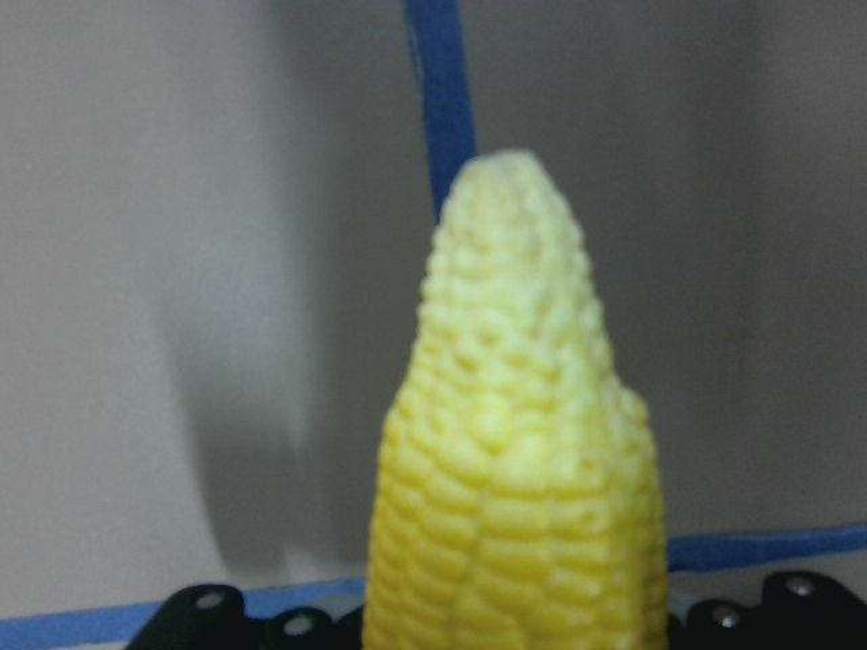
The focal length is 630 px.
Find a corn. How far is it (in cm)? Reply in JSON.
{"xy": [519, 534], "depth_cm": 9.5}
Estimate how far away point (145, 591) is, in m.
0.161
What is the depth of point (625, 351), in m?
0.142
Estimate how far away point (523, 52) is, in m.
0.125
